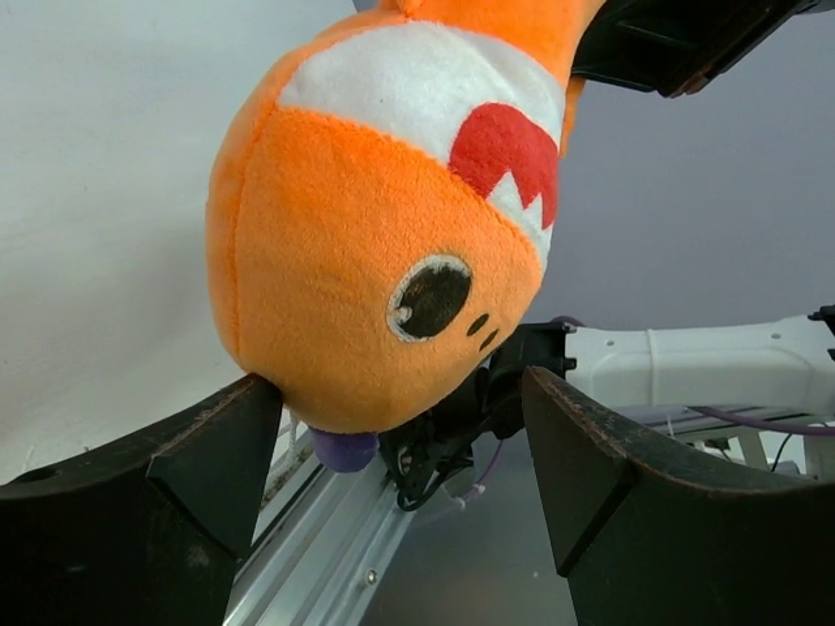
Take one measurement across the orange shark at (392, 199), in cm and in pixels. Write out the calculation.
Real size ≈ 8.5 cm
Endpoints: (216, 161), (549, 234)
Apparent size = √((549 - 216)² + (234 - 161)²) = 341 px
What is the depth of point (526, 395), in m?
0.15
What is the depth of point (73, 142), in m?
0.27
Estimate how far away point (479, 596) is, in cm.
50.5
